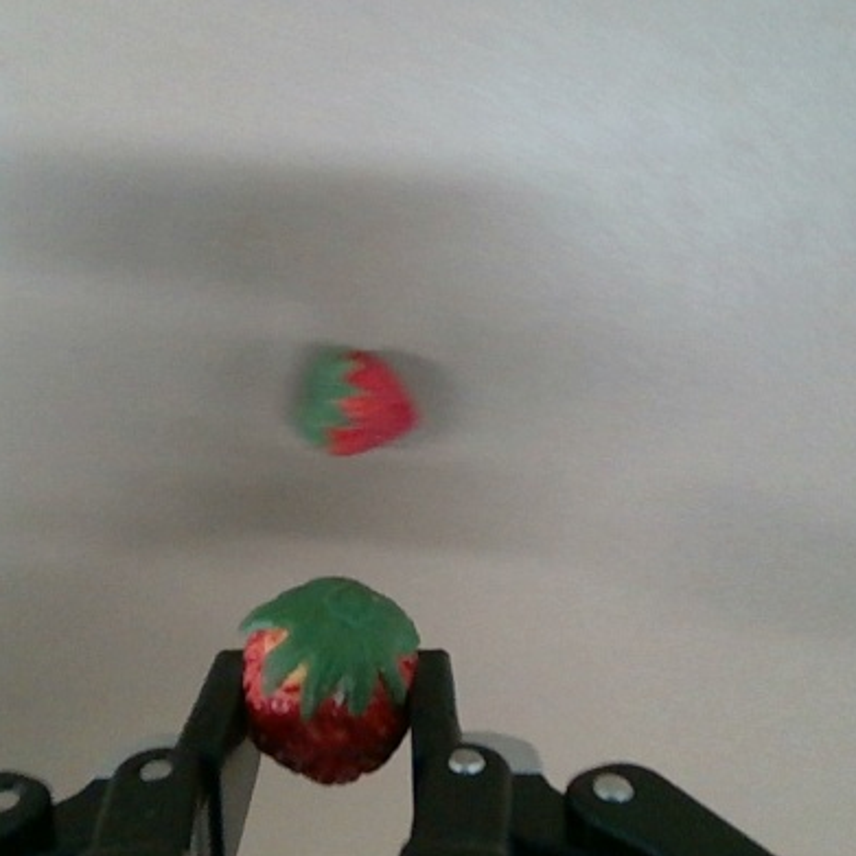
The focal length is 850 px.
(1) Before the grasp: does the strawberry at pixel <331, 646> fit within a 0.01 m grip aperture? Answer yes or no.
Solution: No
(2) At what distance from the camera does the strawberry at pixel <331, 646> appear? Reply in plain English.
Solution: Along the camera's viewing axis, the strawberry at pixel <331, 646> is 0.135 m out.
